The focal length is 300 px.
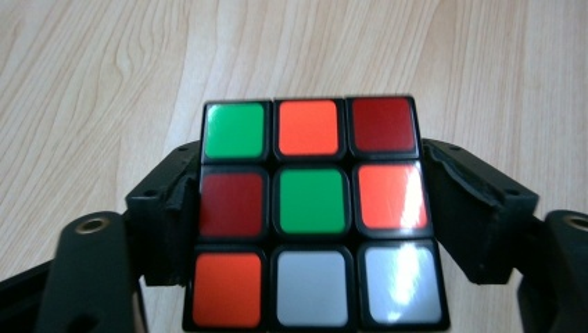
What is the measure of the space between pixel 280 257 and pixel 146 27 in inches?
6.27

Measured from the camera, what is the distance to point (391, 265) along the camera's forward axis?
0.214 feet

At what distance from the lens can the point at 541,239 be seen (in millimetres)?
63

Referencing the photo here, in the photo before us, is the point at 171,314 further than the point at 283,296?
Yes

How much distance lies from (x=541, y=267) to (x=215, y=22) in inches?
6.70

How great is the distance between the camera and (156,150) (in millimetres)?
139

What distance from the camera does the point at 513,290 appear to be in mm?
111

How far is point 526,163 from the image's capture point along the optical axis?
12.6cm

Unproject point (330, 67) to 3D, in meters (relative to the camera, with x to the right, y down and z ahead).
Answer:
(0.019, -0.049, 0.149)

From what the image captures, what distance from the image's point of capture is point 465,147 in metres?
0.130

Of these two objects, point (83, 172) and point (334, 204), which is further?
point (83, 172)

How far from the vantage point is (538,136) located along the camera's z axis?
0.130m

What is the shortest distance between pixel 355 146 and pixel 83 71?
0.514 ft

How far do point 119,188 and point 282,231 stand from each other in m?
0.098

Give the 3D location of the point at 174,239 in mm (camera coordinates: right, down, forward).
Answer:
(-27, 17, 68)

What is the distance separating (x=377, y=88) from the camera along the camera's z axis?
143 mm

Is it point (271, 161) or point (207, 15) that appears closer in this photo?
point (271, 161)
